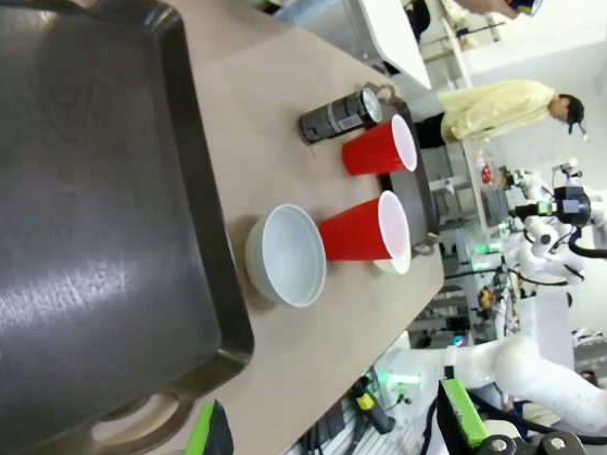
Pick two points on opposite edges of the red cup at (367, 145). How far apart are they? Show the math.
Physical span ~ 11.7 cm
Opposite edges: (342, 148), (414, 142)
Apparent span = sqrt((414 - 342)**2 + (148 - 142)**2) = 72 px
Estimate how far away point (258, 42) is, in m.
0.502
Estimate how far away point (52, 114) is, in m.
0.255
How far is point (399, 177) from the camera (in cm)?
81.3
